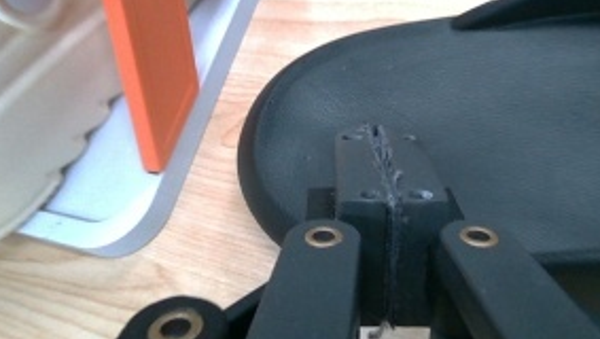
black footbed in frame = yes
